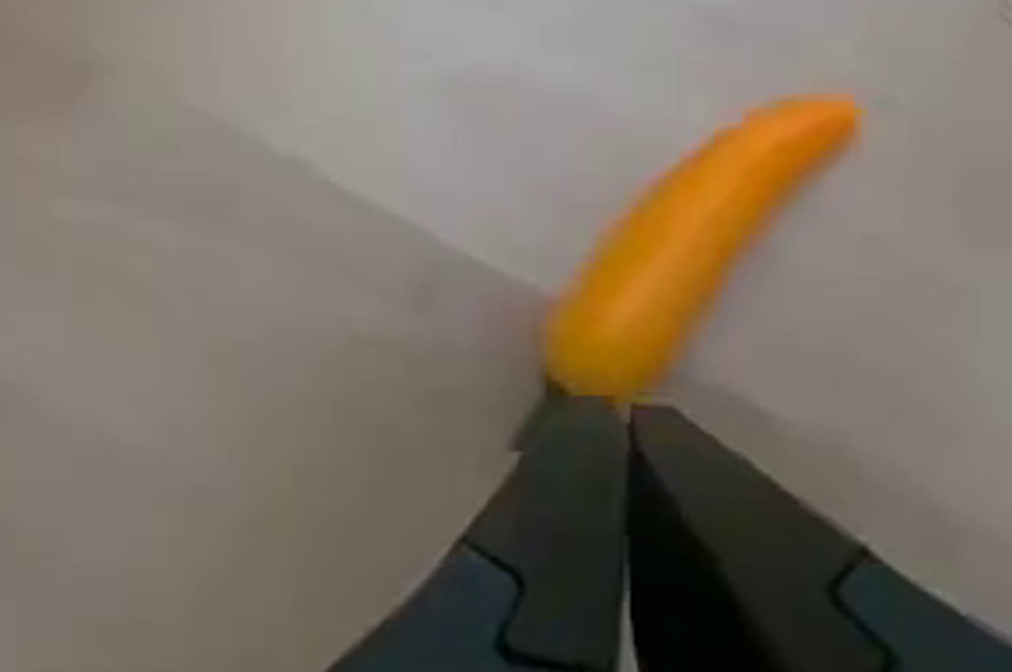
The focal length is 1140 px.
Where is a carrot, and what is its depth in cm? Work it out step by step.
Pixel: (639, 295)
Edge pixels: (567, 388), (796, 100)
Apparent span = √((796 - 567)² + (388 - 100)²) = 368 px
Physical span ≈ 5.0 cm
Depth = focal length × physical span / apparent span = 1140 × 5.0 / 368 = 15.5 cm
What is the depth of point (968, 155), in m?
0.158
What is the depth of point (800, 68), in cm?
16.0
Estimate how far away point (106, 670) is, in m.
0.161
